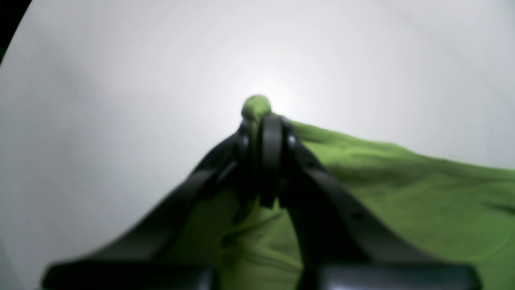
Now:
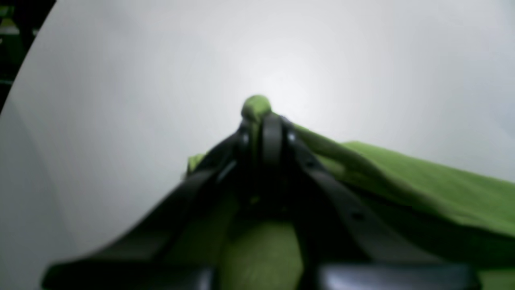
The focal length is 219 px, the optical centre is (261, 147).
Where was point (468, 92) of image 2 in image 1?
[478, 162]
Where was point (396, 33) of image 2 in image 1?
[403, 91]
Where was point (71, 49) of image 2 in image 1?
[33, 110]
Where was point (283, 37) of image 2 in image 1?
[279, 96]
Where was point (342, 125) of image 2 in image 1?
hidden
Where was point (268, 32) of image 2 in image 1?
[262, 90]
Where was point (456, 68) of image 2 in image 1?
[465, 133]
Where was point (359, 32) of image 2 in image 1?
[362, 89]
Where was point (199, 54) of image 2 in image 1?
[183, 117]
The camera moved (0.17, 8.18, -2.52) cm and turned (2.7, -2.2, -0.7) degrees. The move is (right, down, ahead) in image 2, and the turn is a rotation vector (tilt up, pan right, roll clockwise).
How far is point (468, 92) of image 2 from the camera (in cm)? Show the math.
In image 1: (478, 162)
Lens distortion: small
Corrected for the turn = (478, 162) rotated by (-2.7, 2.2, 0.7) degrees = (496, 176)
Parallax in y = 176 − 92 = 84 px
Pixels from centre = 176 − 147 = 29 px
Depth = (focal length × move down − pixels from centre × move ahead) ÷ parallax = (219 × 8.18 − 29 × (-2.52)) ÷ 84 = (1791.42 − (-73.08)) ÷ 84 = 1864.5 ÷ 84 = 22.2 cm
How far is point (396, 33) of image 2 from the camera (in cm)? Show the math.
In image 1: (403, 91)
Lens distortion: small
Corrected for the turn = (403, 91) rotated by (-2.7, 2.2, 0.7) degrees = (414, 102)
Parallax in y = 102 − 33 = 69 px
Pixels from centre = 102 − 147 = -45 px
Depth = (focal length × move down − pixels from centre × move ahead) ÷ parallax = (219 × 8.18 − (-45) × (-2.52)) ÷ 69 = (1791.42 − 113.4) ÷ 69 = 1678.02 ÷ 69 = 24.3 cm
